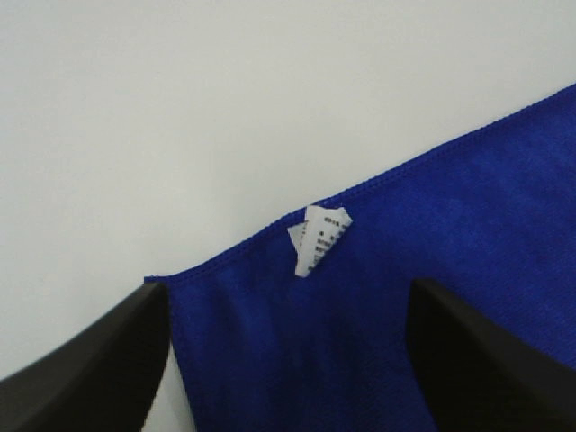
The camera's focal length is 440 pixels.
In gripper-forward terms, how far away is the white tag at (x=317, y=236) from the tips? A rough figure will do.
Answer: 2 in
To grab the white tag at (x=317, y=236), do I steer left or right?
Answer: Right
